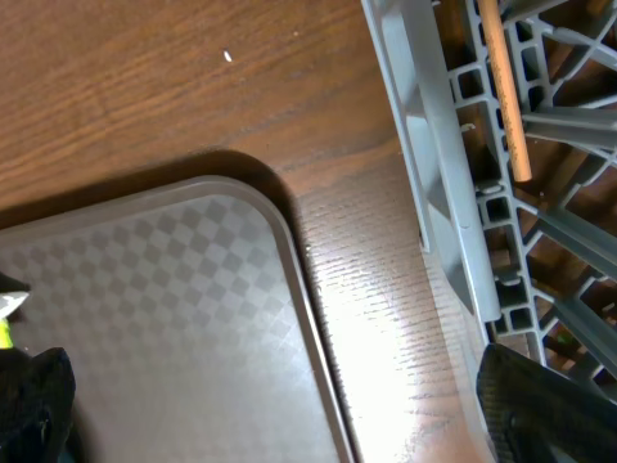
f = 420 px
| depth reading for the surface at x=454, y=75 | 0.212 m |
| the surface at x=553, y=338 distance to camera | 0.268 m |
| the surface at x=553, y=338 → the surface at x=604, y=295 length | 0.038 m |
| depth to the surface at x=566, y=283 | 0.251 m |
| point-to-point distance the surface at x=566, y=283–the surface at x=541, y=291 | 0.019 m |
| the surface at x=471, y=91 to the surface at x=454, y=75 straight line | 0.013 m |
| which nearer the surface at x=526, y=32 vs the surface at x=541, y=291 | the surface at x=526, y=32 |
| the surface at x=604, y=295 depth (from camera) | 0.257 m |
